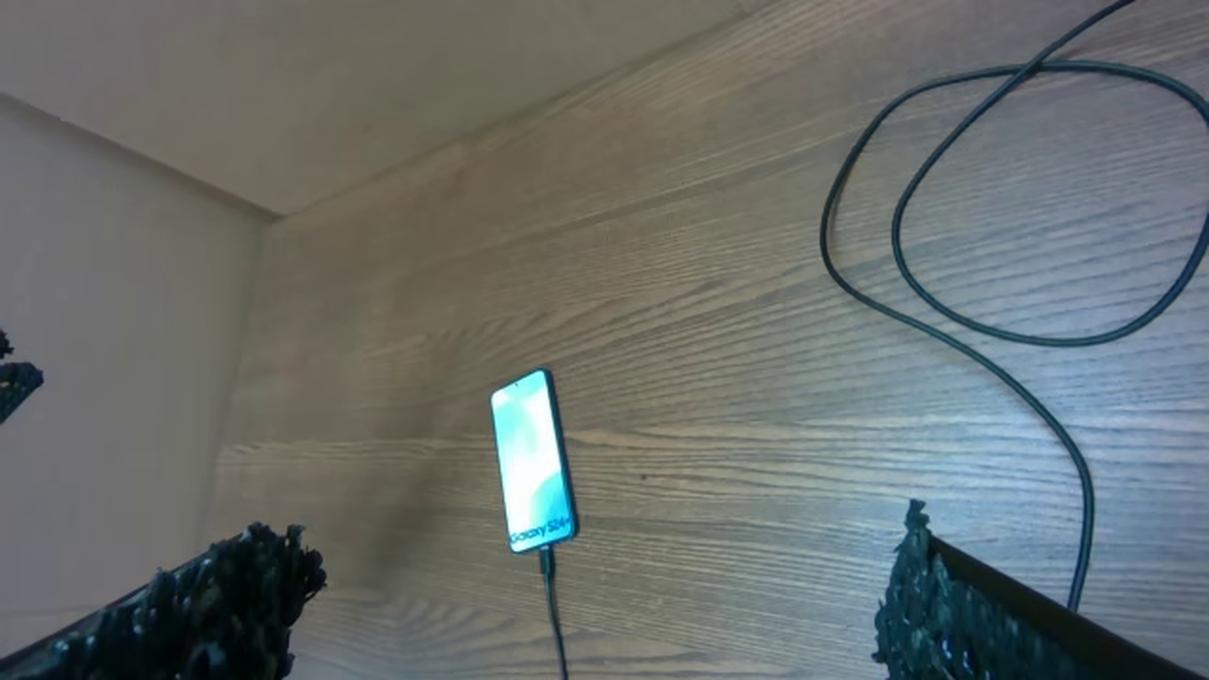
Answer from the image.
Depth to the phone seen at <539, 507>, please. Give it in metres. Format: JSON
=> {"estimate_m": 0.547}
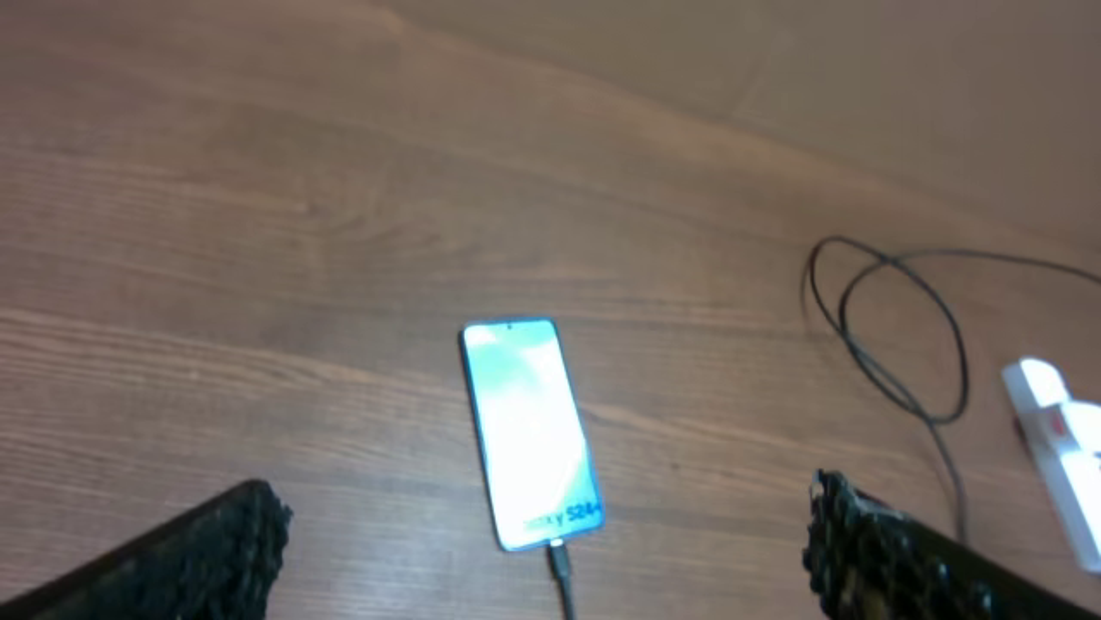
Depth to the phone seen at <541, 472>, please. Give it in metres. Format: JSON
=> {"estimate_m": 0.379}
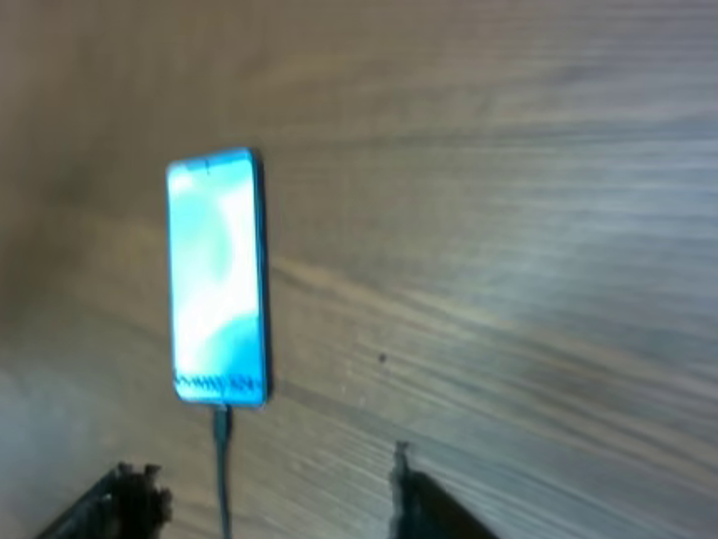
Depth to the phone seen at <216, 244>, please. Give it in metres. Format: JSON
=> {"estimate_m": 0.357}
